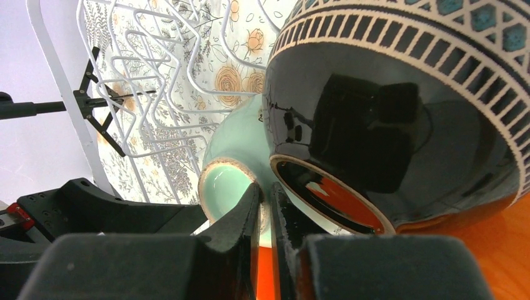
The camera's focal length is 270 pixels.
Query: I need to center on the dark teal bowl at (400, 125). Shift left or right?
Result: Going by the photo, right.
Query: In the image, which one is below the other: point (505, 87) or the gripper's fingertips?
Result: In the image, the gripper's fingertips are below point (505, 87).
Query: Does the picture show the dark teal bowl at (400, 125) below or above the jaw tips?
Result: The dark teal bowl at (400, 125) appears above the jaw tips in the picture.
